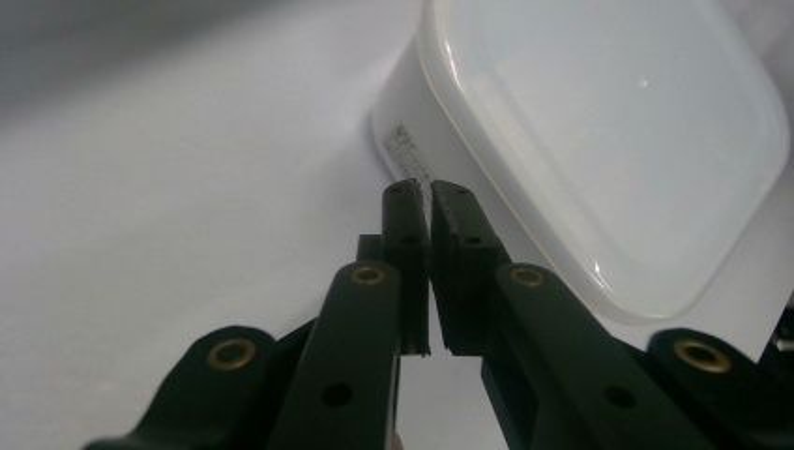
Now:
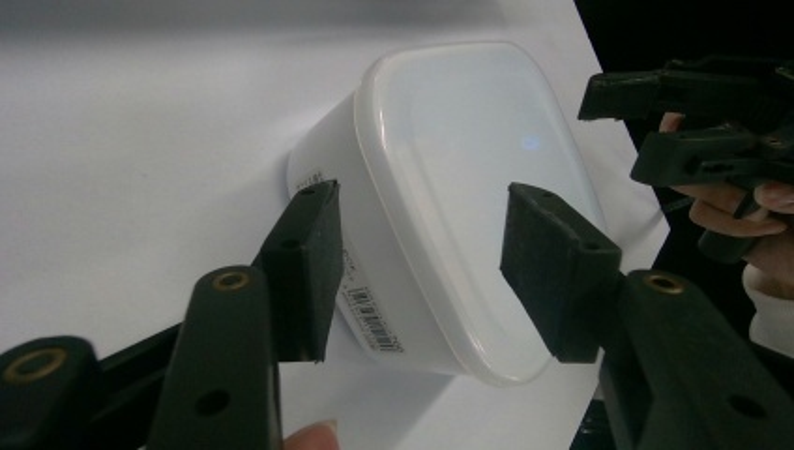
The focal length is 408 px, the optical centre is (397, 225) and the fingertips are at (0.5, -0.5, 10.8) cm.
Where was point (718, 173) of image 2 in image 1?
out of view
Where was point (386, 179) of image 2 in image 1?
[467, 118]
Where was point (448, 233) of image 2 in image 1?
[551, 164]
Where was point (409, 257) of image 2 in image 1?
[509, 199]
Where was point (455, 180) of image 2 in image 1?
[552, 100]
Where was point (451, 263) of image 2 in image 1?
[559, 198]
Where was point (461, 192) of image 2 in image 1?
[562, 112]
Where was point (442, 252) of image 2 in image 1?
[546, 187]
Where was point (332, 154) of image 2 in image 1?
[408, 103]
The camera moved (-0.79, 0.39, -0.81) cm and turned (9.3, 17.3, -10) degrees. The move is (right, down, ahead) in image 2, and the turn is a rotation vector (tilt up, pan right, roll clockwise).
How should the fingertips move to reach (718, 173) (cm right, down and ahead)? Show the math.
In image 1: out of view, so can't triangulate
Depth ~ 17.9 cm
Right of the camera ~ 14.3 cm
Down from the camera ~ -2.3 cm
Offset = (right, down, depth) - fingertips = (14.3, -2.3, 17.9) - (0.5, -0.5, 10.8) = (13.8, -1.8, 7.1) cm
Is that point where the fingertips would close? no
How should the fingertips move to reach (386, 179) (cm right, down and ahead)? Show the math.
In image 1: (467, 118)
Lens distortion: small
Without the rotation = (467, 118) rotated by (-9.3, -17.3, 10) degrees = (354, 190)
Disparity in x = 354 - 386 = -32 px
Pixels from centre = 354 - 397 = -43 px
Depth = (focal length * move right - pixels from centre * move ahead) / disparity = (408 * (-0.79) - (-43) * (-0.81)) / (-32) = (-322.32 - 34.83) / (-32) = -357.15 / (-32) = 11.2 cm
Right of the camera = (x - centre x) * depth / focal length = (386 - 397) * 11.2 / 408 = -0.3 cm
Down from the camera = (y - centre y) * depth / focal length = (179 - 225) * 11.2 / 408 = -1.3 cm
Offset = (right, down, depth) - fingertips = (-0.3, -1.3, 11.2) - (0.5, -0.5, 10.8) = (-0.8, -0.8, 0.4) cm
Is that point where the fingertips would close? maybe
